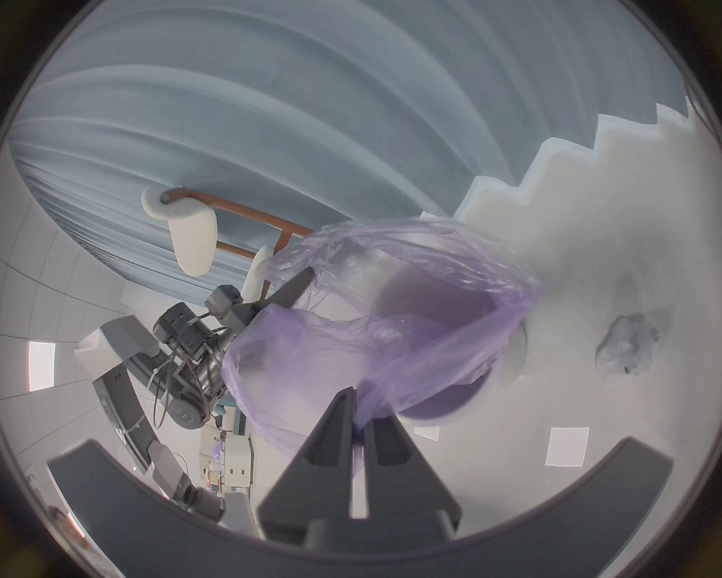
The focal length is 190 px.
- Which sits further from the lens, point (490, 134) or point (223, 245)?
- Point (223, 245).
- Which sits further from the lens, point (346, 136) or point (470, 205)?
- Point (470, 205).
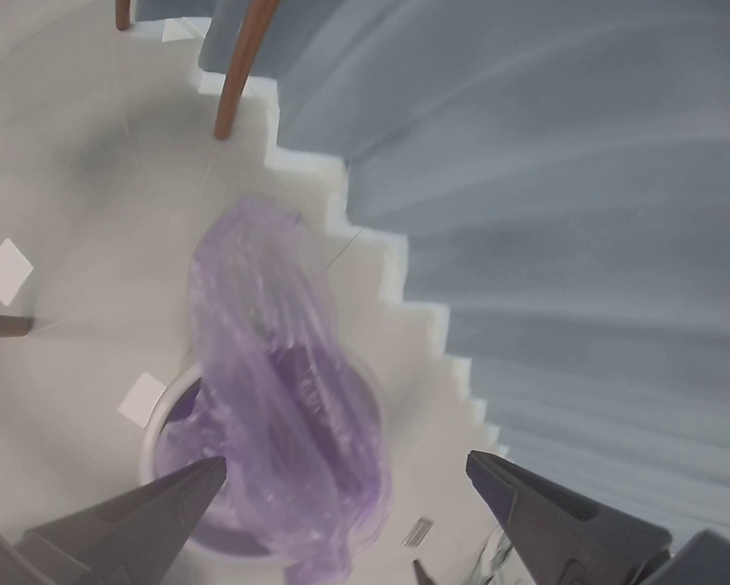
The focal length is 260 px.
- Which sits further from the lens, point (416, 542) or point (577, 393)?
- Point (416, 542).
- Which sits further from the lens, point (119, 328) or point (242, 116)?
- Point (242, 116).
